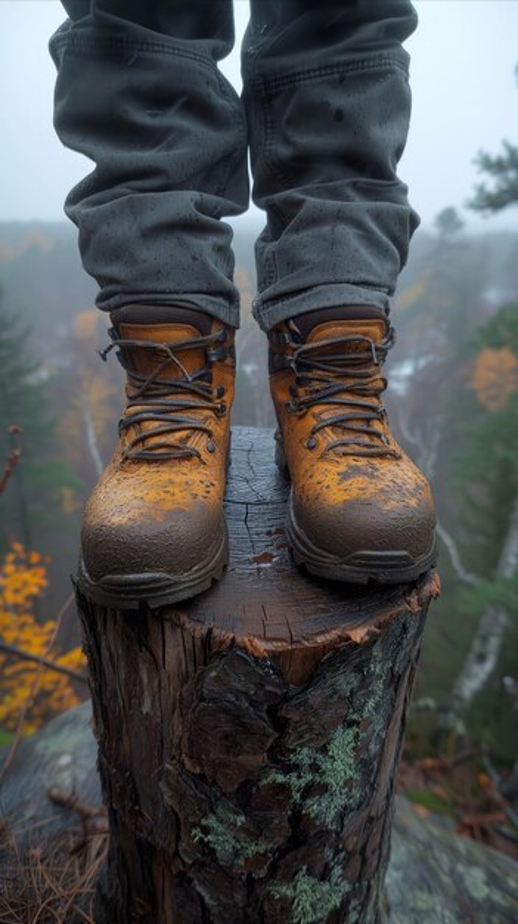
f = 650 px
**Question:** Which sits closer to the camera, pixel x=278, y=71 or the boot sole at x=356, y=560, in this frame?
**Answer:** The boot sole at x=356, y=560.

**Question:** Which sits closer to the camera, the pair of hiking boots or pixel x=198, y=793, in this frame?
**Answer:** Pixel x=198, y=793.

**Question:** I want to know how far the pair of hiking boots at x=194, y=445 is from the brown leather boot at x=164, y=462. Answer in centimetres.
**Answer:** 3.2 cm.

**Question:** I want to know how far the brown leather boot at x=164, y=462 is from the camera. Answer in centimetres.
**Answer:** 53.1 cm.

**Question:** Q: distance between the boot sole at x=356, y=560 and pixel x=148, y=695? Answer in centimetres.
**Answer:** 18.5 cm.

**Question:** At what distance from the camera does pixel x=148, y=695 appear? Answer in centimetres.
**Answer:** 48.5 cm.

